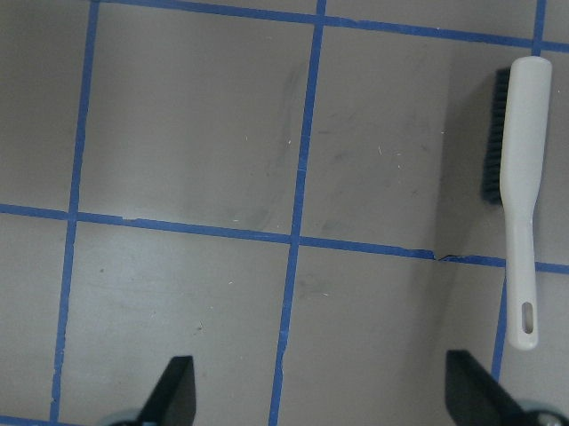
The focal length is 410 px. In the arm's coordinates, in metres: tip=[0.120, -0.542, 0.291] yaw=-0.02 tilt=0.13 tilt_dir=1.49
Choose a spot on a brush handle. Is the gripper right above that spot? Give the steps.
Brush handle: at (530, 73)
Where the gripper would land: (298, 275)
Error right in the picture ≈ 0.224 m
Error up in the picture ≈ 0.196 m
Picture right, in the arm's axes = (cos(yaw), sin(yaw)) = (cos(-0.02), sin(-0.02)) = (1.000, -0.020)
Picture up, in the arm's axes = (-sin(yaw), cos(yaw)) = (0.020, 1.000)
Move = error right * picture right + error up * picture up = 0.224 * (1.000, -0.020) + 0.196 * (0.020, 1.000) = (0.228, 0.192) m
Goal = tip + move = (0.120, -0.542) + (0.228, 0.192) = (0.348, -0.350) m
Length of the move = sqrt(0.228^2 + 0.192^2) = 0.298 m
Lined up (within 0.02 m)? 0.298 >= 0.02, so no
